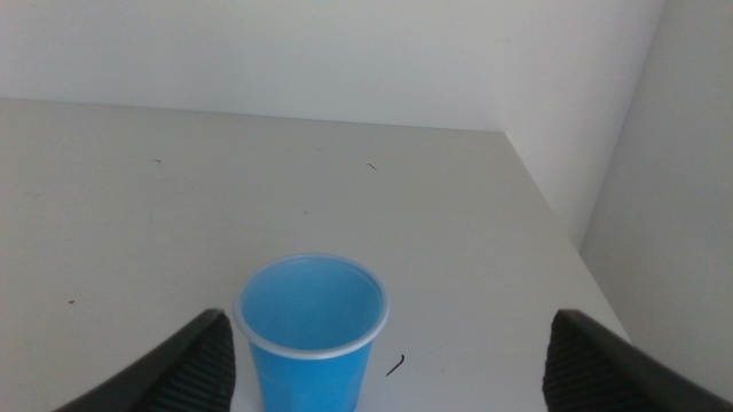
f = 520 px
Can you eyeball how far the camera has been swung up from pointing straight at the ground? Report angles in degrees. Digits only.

59

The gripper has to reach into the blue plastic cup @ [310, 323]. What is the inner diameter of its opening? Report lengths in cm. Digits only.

6.3

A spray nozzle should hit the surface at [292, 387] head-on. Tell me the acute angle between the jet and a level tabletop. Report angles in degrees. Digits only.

10

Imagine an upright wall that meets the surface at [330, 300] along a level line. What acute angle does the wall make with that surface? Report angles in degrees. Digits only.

6

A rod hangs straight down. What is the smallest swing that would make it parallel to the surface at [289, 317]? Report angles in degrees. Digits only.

6

